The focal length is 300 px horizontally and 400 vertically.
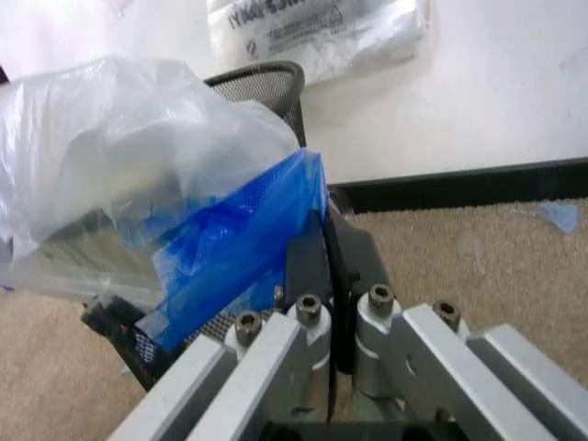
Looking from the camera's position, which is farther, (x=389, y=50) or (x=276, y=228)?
(x=389, y=50)

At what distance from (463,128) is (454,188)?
74 millimetres

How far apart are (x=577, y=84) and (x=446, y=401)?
1.615ft

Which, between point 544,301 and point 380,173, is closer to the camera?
point 544,301

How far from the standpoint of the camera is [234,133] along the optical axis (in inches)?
5.03

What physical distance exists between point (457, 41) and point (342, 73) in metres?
0.16

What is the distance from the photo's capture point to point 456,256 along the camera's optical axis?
424 mm

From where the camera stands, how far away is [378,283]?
98 millimetres

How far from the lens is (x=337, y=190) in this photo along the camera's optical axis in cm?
55.5

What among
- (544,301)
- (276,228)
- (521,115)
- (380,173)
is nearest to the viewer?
(276,228)

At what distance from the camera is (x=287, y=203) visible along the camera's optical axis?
120mm

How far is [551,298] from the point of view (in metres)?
0.34

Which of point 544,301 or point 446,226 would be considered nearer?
point 544,301

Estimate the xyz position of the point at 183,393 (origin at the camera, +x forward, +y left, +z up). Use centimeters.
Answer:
(6.5, 2.3, -2.8)

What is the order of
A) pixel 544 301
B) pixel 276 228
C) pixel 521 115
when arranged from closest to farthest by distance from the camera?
pixel 276 228
pixel 544 301
pixel 521 115

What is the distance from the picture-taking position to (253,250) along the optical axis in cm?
12.1

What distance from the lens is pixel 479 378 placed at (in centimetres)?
6.2

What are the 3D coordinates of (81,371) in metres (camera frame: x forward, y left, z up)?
(0.499, 0.350, -0.187)

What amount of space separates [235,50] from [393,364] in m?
0.44

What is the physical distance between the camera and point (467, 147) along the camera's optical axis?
1.492ft

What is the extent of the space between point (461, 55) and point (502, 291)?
24.3 cm

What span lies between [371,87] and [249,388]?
1.499 ft

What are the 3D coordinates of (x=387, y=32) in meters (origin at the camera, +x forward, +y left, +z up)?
(0.413, -0.137, 0.200)
